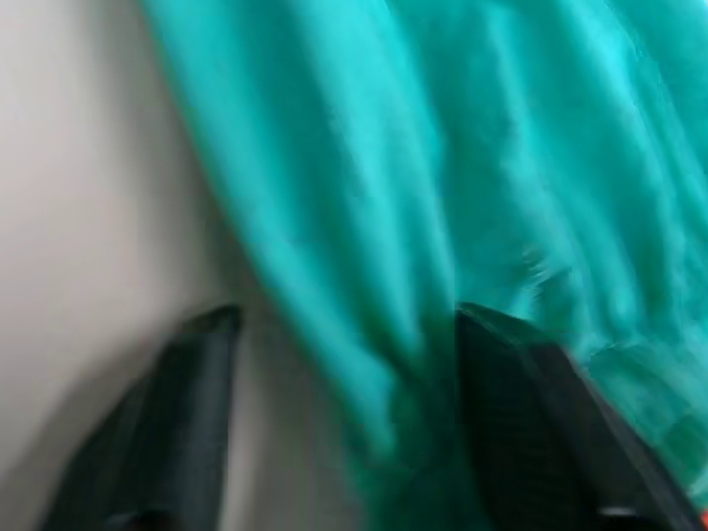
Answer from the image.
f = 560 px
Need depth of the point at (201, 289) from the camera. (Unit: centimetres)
9.1cm
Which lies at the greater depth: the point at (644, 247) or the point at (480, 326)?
the point at (644, 247)
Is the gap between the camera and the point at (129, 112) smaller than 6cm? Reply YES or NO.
NO
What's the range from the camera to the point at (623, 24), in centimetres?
14.4cm
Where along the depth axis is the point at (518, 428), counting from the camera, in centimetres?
7.5cm
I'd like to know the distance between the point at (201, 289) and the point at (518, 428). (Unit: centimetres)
5.2cm
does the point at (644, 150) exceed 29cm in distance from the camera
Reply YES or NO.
NO
